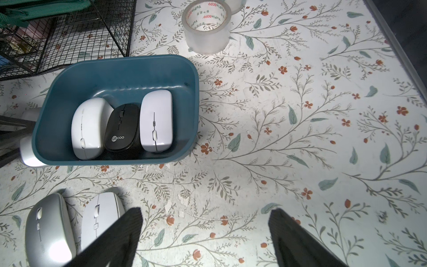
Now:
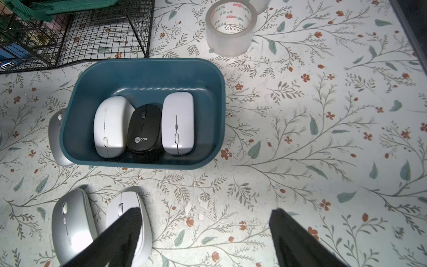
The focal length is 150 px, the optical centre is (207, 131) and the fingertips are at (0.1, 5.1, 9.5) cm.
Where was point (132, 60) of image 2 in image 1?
[109, 60]
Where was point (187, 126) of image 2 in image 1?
[166, 122]
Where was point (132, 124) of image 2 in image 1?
[110, 124]
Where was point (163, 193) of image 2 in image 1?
[142, 192]
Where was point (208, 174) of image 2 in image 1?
[188, 170]
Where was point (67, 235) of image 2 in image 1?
[41, 242]
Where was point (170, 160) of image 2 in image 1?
[149, 158]
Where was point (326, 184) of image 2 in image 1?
[307, 172]
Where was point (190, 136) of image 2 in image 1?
[169, 132]
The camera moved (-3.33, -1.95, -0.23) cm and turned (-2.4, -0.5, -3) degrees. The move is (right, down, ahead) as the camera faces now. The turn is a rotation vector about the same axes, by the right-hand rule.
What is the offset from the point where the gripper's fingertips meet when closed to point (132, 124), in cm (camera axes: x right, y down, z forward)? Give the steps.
Same point in image 1: (110, 124)
Lens distortion: small
Without the rotation = (110, 124) rotated by (2.4, 0.5, 3) degrees = (112, 113)
Parallax in x = 112 - 132 = -20 px
Pixels from centre = 112 - 207 = -95 px
Depth = (focal length * move right - pixels from centre * move ahead) / parallax = (150 * (-3.33) - (-95) * (-0.23)) / (-20) = (-499.5 - 21.85) / (-20) = -521.35 / (-20) = 26.1 cm
Right of the camera ~ -13.0 cm
Down from the camera ~ -1.0 cm
Offset = (right, down, depth) - fingertips = (-13.0, -1.0, 26.1) - (0.1, 5.1, 9.5) = (-13.1, -6.1, 16.6) cm
Between the fingers? no
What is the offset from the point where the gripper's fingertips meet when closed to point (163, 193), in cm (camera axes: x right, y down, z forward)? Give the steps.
Same point in image 1: (142, 192)
Lens distortion: small
Without the rotation = (142, 192) rotated by (2.4, 0.5, 3) degrees = (142, 181)
Parallax in x = 142 - 163 = -21 px
Pixels from centre = 142 - 207 = -65 px
Depth = (focal length * move right - pixels from centre * move ahead) / parallax = (150 * (-3.33) - (-65) * (-0.23)) / (-21) = (-499.5 - 14.95) / (-21) = -514.45 / (-21) = 24.5 cm
Right of the camera ~ -7.2 cm
Down from the camera ~ 9.5 cm
Offset = (right, down, depth) - fingertips = (-7.2, 9.5, 24.5) - (0.1, 5.1, 9.5) = (-7.3, 4.4, 15.0) cm
Between the fingers? no
